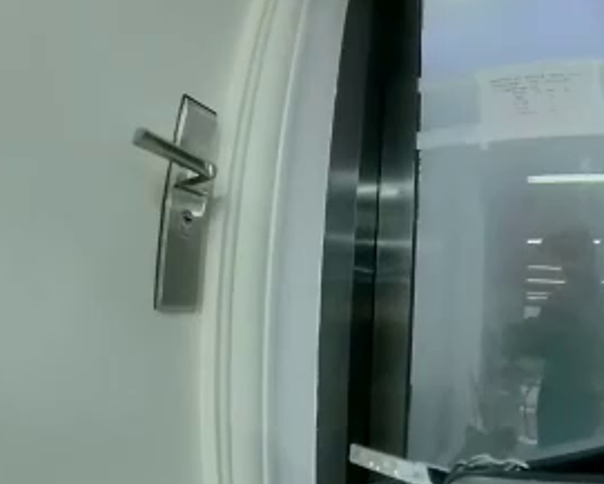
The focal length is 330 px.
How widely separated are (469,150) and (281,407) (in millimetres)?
745

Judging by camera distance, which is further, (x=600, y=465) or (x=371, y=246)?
(x=371, y=246)

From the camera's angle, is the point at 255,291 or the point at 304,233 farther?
the point at 304,233

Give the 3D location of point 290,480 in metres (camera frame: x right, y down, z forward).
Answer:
(-0.048, 0.495, 0.608)

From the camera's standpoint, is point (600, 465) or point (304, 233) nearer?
point (600, 465)

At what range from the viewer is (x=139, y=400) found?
43.9 cm

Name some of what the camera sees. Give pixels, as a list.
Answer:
- key (388, 465)

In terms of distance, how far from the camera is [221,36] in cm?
62.1

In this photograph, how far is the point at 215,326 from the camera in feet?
1.761

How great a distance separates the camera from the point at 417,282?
787 millimetres

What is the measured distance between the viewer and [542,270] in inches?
24.31

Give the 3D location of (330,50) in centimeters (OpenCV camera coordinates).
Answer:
(5.6, -51.1, 87.9)

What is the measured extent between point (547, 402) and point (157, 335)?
0.771 metres

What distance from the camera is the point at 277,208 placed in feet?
2.107

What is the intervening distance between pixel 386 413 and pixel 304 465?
0.245m

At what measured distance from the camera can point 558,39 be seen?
0.705 m

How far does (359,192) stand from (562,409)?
0.705m

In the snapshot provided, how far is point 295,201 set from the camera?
722 millimetres
